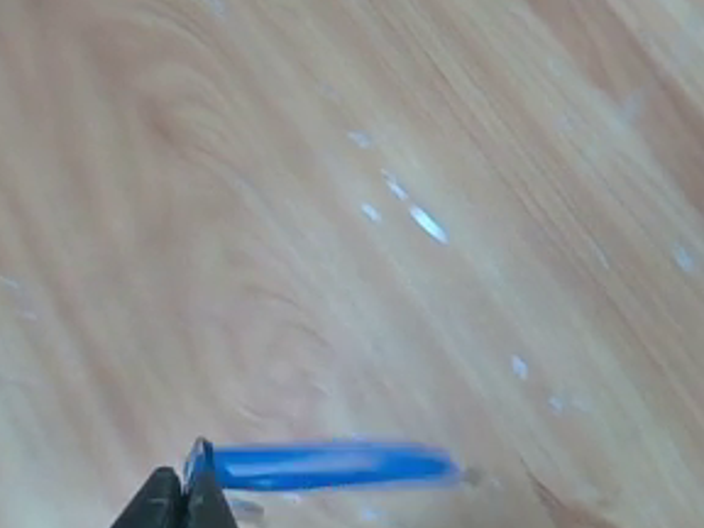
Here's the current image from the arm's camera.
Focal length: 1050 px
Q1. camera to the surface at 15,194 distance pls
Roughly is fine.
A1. Its depth is about 26 centimetres.

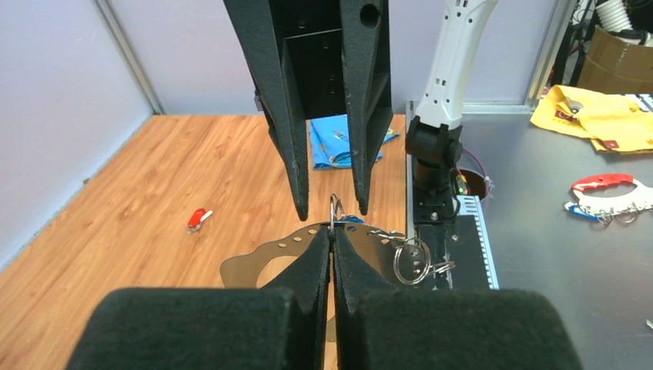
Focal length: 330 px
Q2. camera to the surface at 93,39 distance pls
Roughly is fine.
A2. Its depth is about 78 centimetres.

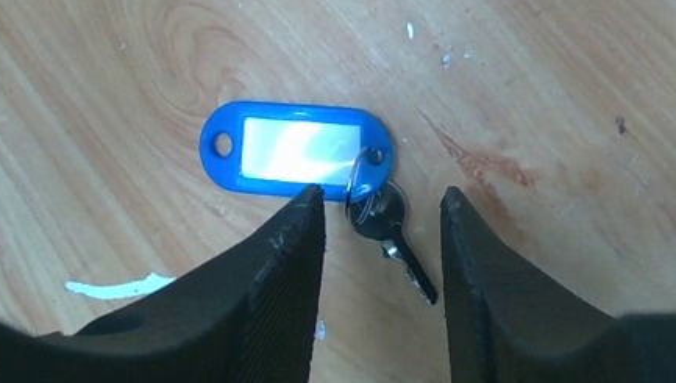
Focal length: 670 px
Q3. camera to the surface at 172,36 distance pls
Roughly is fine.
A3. Its depth is about 17 centimetres.

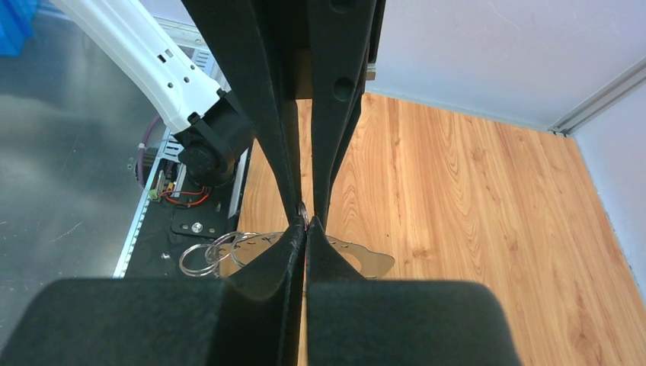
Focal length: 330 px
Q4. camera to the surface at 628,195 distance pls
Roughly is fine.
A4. Its depth is about 64 centimetres.

